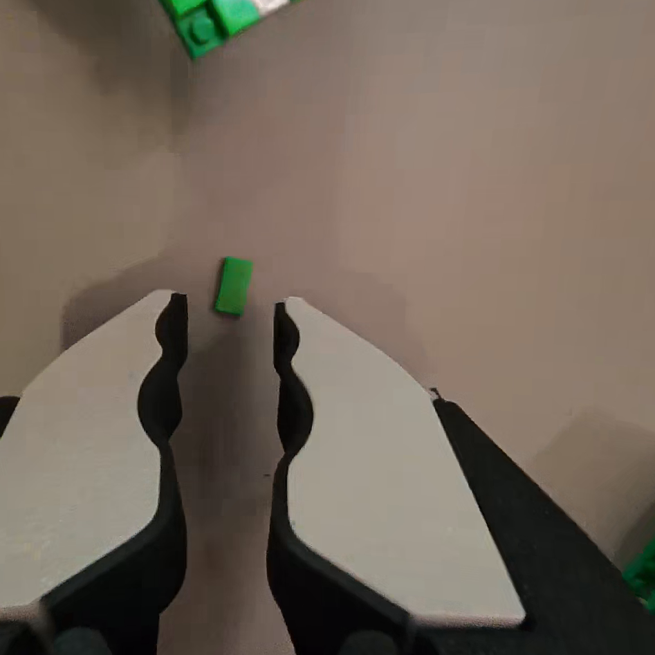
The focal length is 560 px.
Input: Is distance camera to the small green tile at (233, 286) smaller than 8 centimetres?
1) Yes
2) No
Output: 2
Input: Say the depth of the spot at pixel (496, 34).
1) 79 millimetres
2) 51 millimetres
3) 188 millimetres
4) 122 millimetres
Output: 3
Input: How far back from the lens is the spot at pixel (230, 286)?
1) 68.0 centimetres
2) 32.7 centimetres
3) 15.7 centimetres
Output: 3
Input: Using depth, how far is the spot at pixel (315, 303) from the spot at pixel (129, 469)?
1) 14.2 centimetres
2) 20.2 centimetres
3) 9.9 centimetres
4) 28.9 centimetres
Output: 3
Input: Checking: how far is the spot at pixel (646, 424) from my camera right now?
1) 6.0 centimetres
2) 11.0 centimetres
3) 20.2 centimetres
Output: 3
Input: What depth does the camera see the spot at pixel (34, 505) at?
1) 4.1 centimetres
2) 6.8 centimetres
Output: 2
